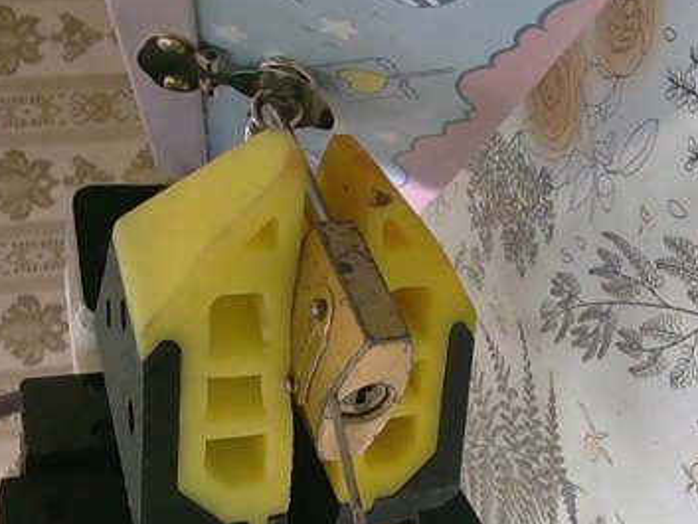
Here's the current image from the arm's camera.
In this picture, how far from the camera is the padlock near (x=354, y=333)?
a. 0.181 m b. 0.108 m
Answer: b
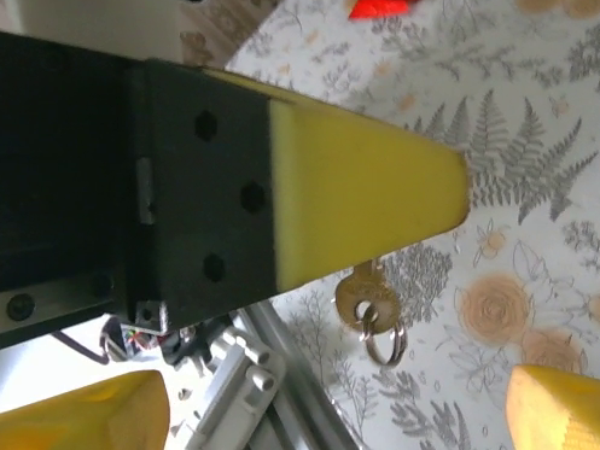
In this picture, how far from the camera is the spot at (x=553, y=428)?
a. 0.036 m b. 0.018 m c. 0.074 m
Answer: c
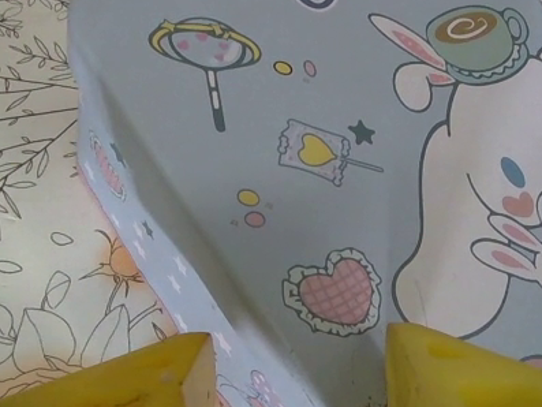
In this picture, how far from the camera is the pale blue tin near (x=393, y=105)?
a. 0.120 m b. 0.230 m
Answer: a
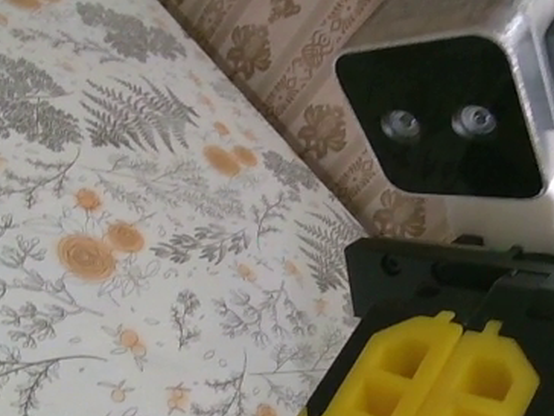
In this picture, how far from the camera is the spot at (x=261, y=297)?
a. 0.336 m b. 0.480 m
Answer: b
